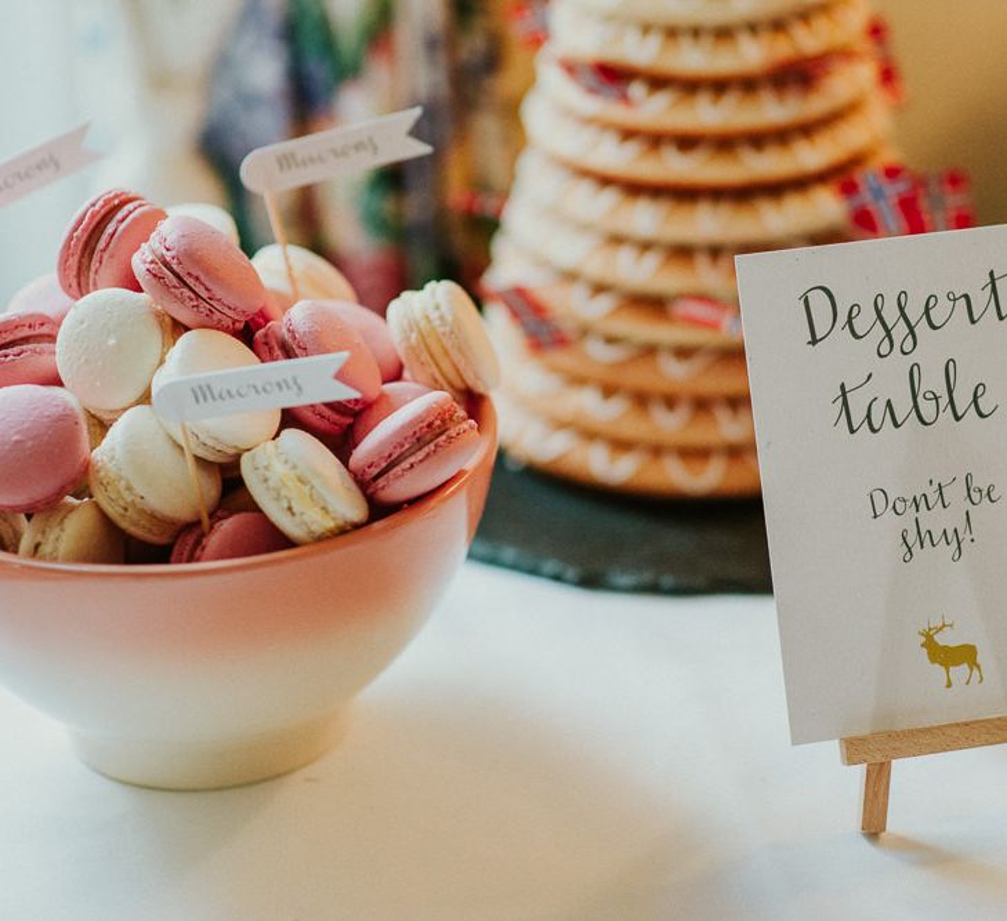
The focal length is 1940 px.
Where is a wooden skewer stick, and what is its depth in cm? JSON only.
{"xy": [281, 240], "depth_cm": 70.2}
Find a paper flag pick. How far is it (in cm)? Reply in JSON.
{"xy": [253, 388], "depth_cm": 59.6}
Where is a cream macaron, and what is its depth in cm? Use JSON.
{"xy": [149, 479], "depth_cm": 62.2}
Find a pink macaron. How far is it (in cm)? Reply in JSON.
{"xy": [322, 340], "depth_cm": 64.0}
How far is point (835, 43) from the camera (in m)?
0.87
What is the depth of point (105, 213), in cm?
67.1
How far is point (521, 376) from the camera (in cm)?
93.3
